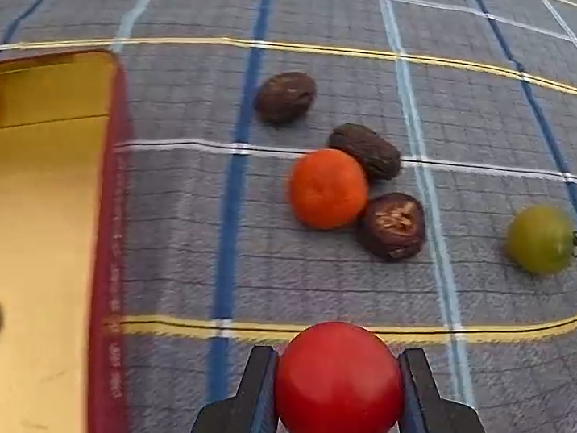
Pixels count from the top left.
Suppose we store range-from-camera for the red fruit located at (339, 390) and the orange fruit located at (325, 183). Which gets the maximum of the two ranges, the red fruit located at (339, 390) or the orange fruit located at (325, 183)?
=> the orange fruit
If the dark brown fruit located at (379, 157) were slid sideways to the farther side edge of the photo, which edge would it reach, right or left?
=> left
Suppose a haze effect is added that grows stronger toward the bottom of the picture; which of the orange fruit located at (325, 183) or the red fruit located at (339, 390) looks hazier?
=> the red fruit
